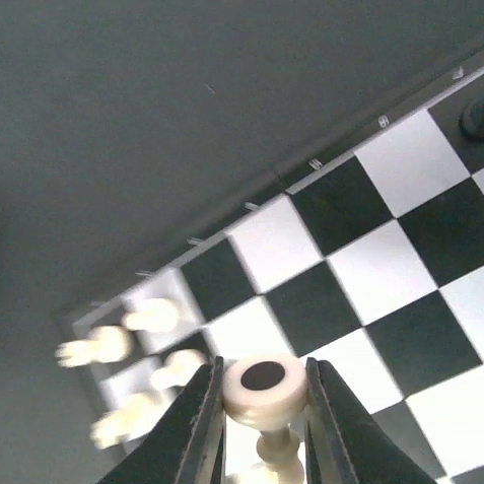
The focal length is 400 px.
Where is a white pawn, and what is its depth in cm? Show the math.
Position in the image: (158, 317)
Endpoints: (124, 316), (180, 316)
Apparent span = 180 − 124 = 56 px
Actual span ≈ 2.5 cm
Depth = focal length × actual span ÷ apparent span = 400 × 2.5 ÷ 56 = 17.9 cm
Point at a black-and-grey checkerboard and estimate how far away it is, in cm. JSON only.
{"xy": [391, 268], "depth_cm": 15.8}
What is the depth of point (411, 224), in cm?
15.5
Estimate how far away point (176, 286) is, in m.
0.189
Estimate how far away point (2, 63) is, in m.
0.252
